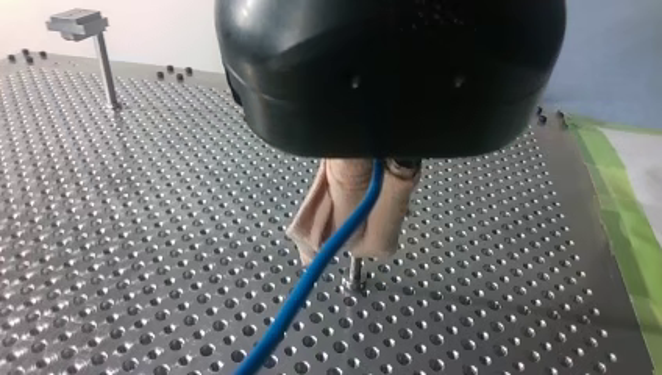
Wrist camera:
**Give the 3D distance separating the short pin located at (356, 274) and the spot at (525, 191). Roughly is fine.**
223 millimeters

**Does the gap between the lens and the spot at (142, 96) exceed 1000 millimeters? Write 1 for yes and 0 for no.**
0

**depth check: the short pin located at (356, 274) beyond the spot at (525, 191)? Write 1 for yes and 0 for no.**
0

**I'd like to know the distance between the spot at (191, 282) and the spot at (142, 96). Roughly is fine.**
372 millimeters

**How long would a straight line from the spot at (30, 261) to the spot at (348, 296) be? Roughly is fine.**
237 millimeters

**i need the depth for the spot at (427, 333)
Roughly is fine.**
312 millimeters

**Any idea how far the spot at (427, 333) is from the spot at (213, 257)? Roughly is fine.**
169 millimeters

